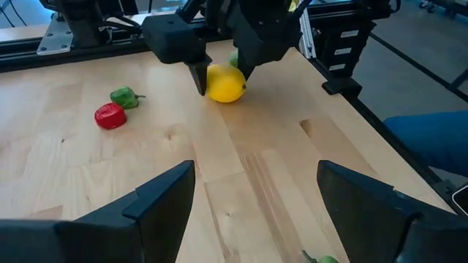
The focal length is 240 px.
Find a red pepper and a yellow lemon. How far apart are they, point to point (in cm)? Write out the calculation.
Red pepper: pixel (110, 115), depth ~ 29.7 cm
Yellow lemon: pixel (227, 79), depth ~ 31.2 cm
Gap across the image ~ 15.4 cm
Depth gap = 31.2 - 29.7 = 1.5 cm
Total distance = sqrt(gap across the image**2 + depth gap**2) = sqrt(15.4**2 + 1.5**2) = 15.5 cm
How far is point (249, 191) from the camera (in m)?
0.25
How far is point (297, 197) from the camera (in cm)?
24.4
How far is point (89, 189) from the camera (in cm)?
24.7
